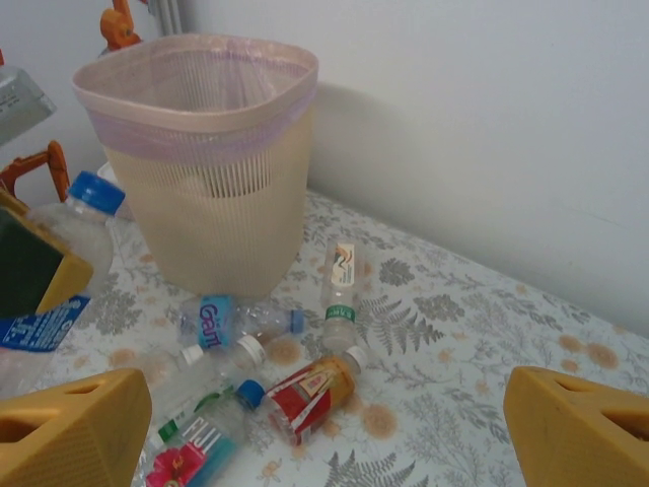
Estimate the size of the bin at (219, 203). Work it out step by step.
Physical size: about 36.4 cm
Edge pixels: (175, 284), (199, 35)
Size in pixels = sqrt((199 - 175)^2 + (284 - 35)^2) = 250 px
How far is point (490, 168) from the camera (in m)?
0.635
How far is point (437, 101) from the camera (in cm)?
62.9
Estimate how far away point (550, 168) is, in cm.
58.3
